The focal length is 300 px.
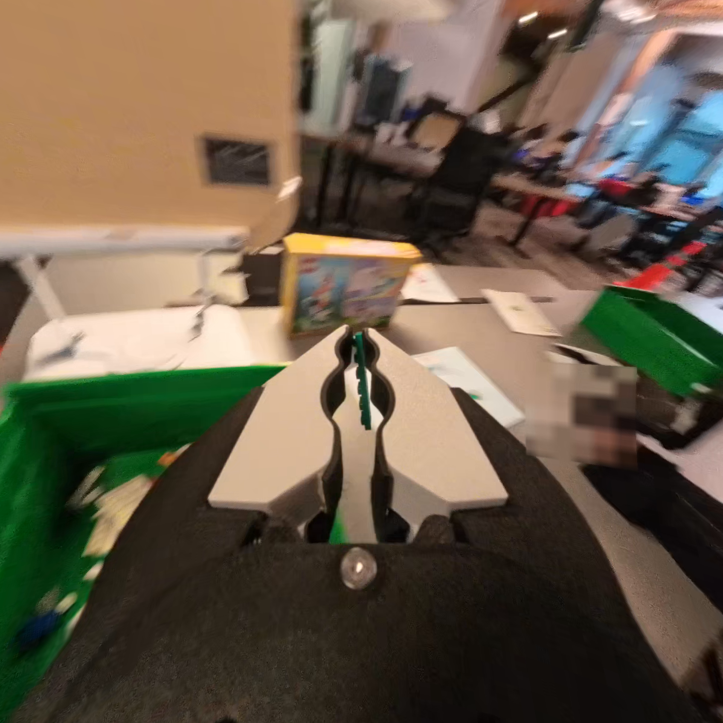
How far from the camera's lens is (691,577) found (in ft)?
1.15

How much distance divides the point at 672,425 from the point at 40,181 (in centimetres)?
67.7

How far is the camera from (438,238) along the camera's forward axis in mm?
3004

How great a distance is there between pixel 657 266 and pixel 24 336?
442.1cm

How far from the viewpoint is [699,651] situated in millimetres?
297

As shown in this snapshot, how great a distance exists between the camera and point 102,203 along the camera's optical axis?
0.838ft

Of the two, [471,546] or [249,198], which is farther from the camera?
[249,198]

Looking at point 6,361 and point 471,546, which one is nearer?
point 471,546

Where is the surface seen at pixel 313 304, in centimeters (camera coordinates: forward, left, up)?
(44.6, 7.1, 8.4)

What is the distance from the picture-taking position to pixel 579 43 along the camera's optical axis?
2.38 metres

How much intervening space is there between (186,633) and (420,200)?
2572 mm

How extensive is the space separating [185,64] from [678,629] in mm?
696

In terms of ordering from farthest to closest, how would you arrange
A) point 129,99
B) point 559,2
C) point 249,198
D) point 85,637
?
point 559,2
point 249,198
point 129,99
point 85,637

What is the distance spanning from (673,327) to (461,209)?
6.048 ft

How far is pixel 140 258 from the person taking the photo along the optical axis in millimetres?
522

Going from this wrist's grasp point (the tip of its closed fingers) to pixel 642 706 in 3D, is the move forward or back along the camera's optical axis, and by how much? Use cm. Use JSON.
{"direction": "back", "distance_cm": 11.4}

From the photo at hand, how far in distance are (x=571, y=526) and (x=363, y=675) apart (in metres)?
0.05

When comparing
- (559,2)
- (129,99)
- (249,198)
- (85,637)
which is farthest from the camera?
(559,2)

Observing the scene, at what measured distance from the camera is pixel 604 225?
3.75 metres

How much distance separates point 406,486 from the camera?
0.225 feet

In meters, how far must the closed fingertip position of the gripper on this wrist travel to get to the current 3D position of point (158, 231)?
0.25

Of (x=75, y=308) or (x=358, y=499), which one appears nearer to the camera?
(x=358, y=499)

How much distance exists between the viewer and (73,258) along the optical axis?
1.570 feet

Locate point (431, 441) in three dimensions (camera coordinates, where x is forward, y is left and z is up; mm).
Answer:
(78, -18, -21)

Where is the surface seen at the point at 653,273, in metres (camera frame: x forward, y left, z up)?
(3.064, -2.953, 0.888)

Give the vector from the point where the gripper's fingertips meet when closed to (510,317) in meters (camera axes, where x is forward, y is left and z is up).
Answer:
(0.552, -0.347, 0.087)

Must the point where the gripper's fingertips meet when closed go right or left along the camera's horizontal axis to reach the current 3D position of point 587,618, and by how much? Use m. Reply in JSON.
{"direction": "right", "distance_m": 0.034}
